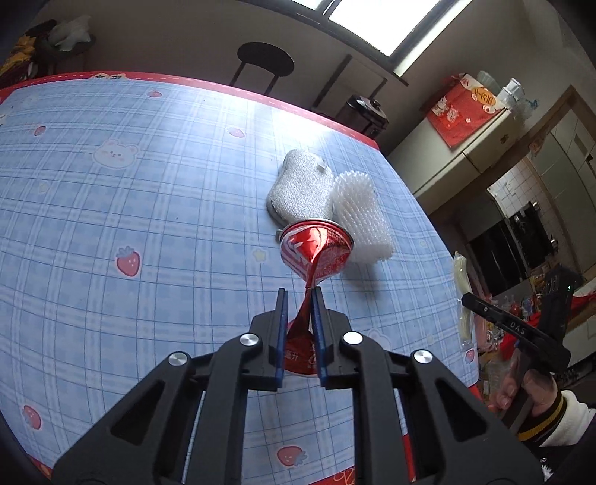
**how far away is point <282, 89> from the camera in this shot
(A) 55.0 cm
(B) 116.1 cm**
B

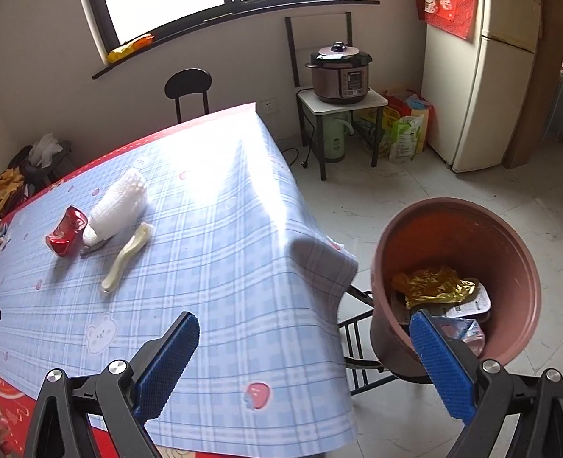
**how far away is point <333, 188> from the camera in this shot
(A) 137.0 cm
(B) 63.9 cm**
A

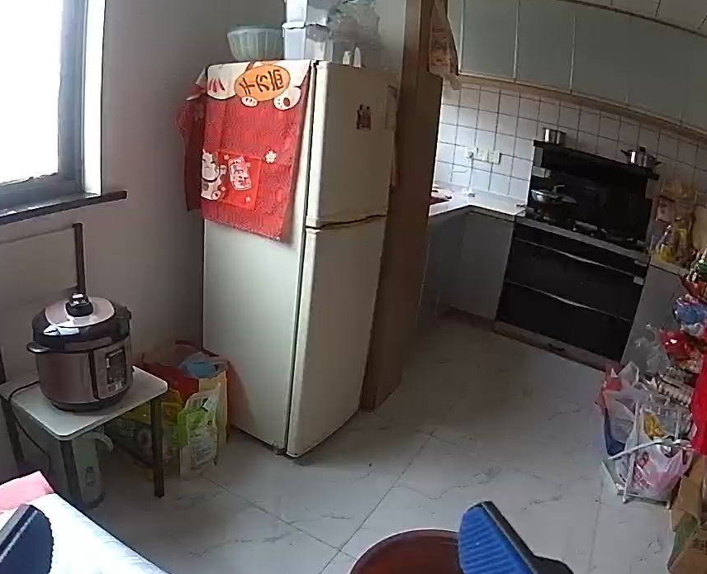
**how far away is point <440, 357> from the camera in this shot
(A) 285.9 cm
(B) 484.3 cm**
A

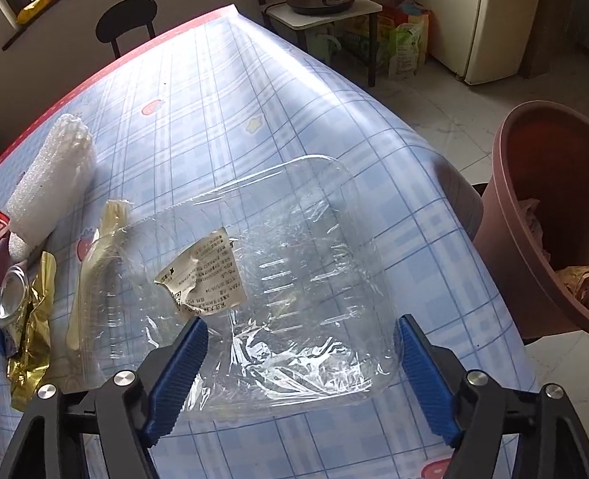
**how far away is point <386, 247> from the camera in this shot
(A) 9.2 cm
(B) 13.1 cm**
B

